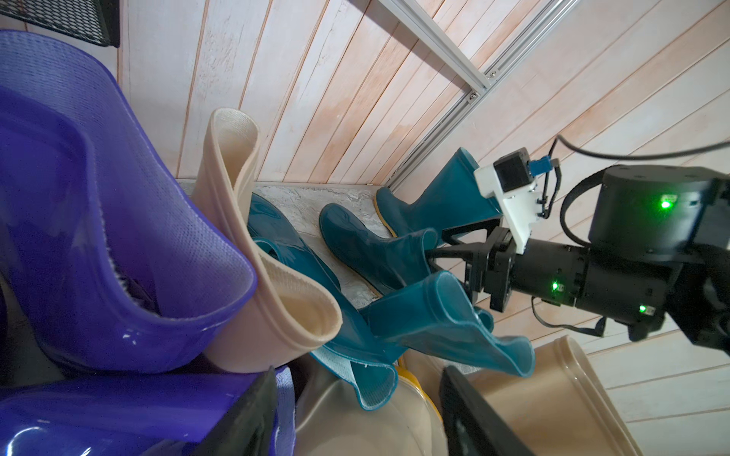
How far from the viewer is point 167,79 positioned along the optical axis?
0.32 m

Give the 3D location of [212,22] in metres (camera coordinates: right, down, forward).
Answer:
(-0.176, -0.238, 0.307)

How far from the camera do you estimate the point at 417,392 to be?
26.8cm

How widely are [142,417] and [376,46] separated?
1.711 feet

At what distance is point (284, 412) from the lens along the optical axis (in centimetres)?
19.6

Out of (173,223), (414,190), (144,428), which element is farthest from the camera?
(414,190)

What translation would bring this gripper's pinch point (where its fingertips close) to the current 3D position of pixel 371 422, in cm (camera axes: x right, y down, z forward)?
(1.0, 9.2, 10.9)

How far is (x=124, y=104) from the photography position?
0.13 meters

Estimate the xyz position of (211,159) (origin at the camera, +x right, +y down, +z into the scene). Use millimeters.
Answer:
(-86, -40, 150)

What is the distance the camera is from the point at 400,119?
62.8 centimetres

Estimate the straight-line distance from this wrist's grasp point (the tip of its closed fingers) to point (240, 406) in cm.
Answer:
4.0

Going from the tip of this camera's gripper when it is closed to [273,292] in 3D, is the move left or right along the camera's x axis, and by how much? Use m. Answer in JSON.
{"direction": "left", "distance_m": 0.042}

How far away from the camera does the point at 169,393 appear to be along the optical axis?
6.16 inches

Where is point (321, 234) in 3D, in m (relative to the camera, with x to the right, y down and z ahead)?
(-0.077, 0.002, 0.526)

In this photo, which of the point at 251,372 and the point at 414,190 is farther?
the point at 414,190

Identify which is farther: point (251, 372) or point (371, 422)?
point (371, 422)

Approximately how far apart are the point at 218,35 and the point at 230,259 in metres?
0.34

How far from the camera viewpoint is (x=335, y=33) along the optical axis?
0.39 metres

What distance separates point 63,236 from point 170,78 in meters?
0.28

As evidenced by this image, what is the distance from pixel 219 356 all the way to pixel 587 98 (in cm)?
78.9

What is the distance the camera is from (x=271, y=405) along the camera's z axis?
8.7cm

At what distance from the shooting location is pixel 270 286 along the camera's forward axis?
12.6 cm

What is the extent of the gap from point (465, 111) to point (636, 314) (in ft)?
2.01

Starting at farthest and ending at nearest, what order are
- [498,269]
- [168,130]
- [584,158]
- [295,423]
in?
[584,158], [168,130], [498,269], [295,423]

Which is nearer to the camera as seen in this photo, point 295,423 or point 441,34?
point 295,423

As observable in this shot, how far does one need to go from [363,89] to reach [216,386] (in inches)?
19.56

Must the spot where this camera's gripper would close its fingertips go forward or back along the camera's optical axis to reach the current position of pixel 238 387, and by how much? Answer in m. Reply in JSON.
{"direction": "forward", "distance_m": 0.068}
